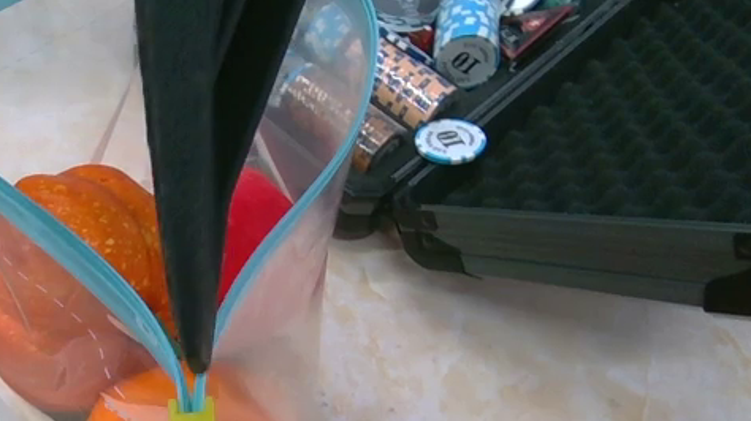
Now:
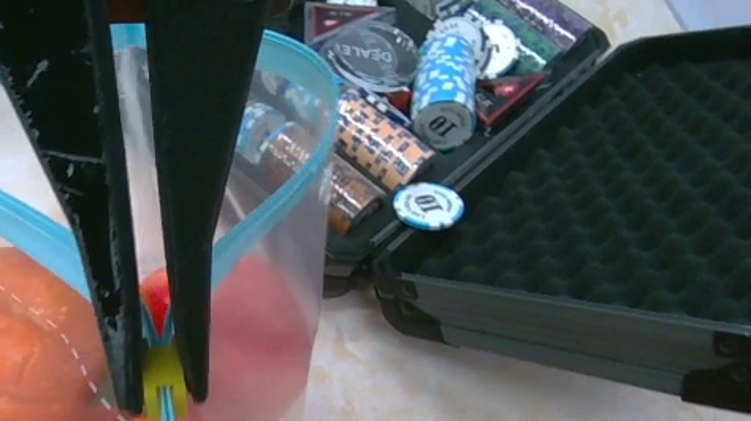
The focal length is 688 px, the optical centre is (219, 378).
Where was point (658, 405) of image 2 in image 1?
[694, 339]
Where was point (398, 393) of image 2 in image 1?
[423, 330]
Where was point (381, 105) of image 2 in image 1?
[401, 43]
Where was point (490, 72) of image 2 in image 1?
[516, 7]
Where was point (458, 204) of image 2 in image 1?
[481, 138]
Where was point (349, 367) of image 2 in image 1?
[373, 307]
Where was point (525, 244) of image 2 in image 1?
[549, 174]
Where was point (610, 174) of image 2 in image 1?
[640, 102]
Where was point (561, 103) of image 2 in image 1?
[591, 35]
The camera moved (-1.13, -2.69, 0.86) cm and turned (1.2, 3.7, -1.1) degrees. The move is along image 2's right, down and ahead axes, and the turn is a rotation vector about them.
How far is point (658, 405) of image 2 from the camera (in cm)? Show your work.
Match in image 1: (694, 339)
Lens distortion: small
Without the rotation = (694, 339) rotated by (-1.2, -3.7, 1.1) degrees = (631, 363)
Disparity in y = 363 − 405 = -42 px
Pixels from centre = 363 − 378 = -15 px
Depth = (focal length × move down − pixels from centre × move ahead) ÷ disparity = (688 × (-2.69) − (-15) × 0.86) ÷ (-42) = (-1850.72 − (-12.9)) ÷ (-42) = -1837.82 ÷ (-42) = 43.8 cm
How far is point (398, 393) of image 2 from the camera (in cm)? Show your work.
Match in image 1: (423, 330)
Lens distortion: small
Without the rotation = (423, 330) rotated by (-1.2, -3.7, 1.1) degrees = (376, 349)
Disparity in y = 349 − 393 = -44 px
Pixels from centre = 349 − 378 = -29 px
Depth = (focal length × move down − pixels from centre × move ahead) ÷ disparity = (688 × (-2.69) − (-29) × 0.86) ÷ (-44) = (-1850.72 − (-24.94)) ÷ (-44) = -1825.78 ÷ (-44) = 41.5 cm
